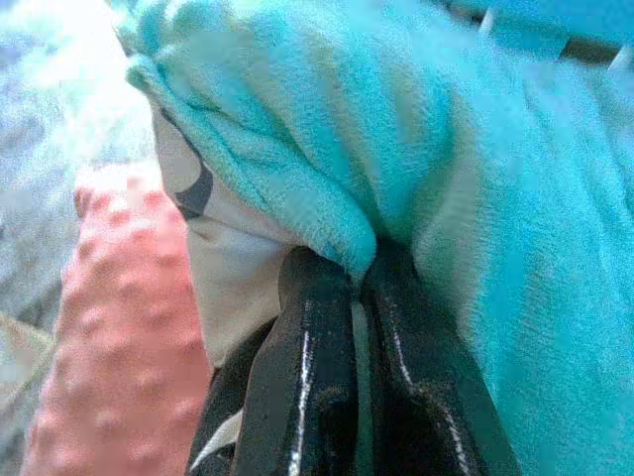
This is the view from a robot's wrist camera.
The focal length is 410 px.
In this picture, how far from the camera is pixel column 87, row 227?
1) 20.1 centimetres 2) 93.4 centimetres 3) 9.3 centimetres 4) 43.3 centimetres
1)

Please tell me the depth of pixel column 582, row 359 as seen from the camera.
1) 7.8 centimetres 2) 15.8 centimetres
1)

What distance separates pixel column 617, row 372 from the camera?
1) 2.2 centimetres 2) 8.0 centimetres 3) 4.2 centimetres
2)

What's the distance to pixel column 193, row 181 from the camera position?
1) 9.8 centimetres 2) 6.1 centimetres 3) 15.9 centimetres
1)

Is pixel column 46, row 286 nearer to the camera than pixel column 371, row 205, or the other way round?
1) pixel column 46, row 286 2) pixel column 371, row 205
2)

